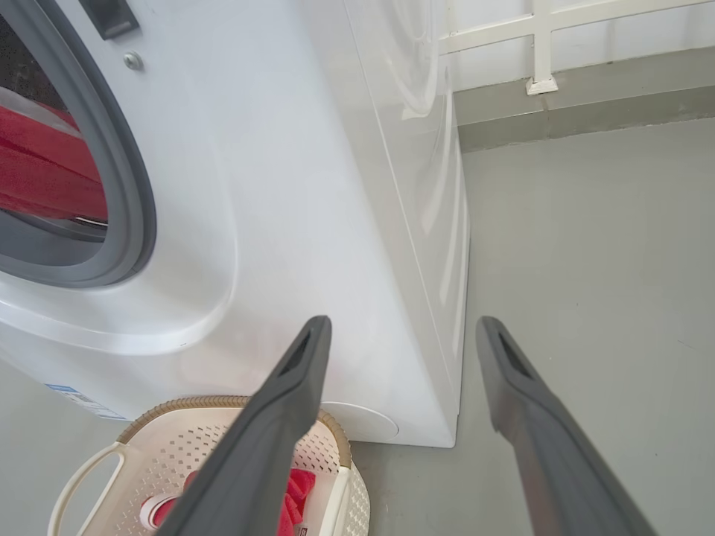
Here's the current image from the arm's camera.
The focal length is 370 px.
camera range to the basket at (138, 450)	17.2in
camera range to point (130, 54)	7.6in
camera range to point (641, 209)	24.9in
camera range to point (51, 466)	24.9in
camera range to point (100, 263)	13.0in
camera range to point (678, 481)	12.8in
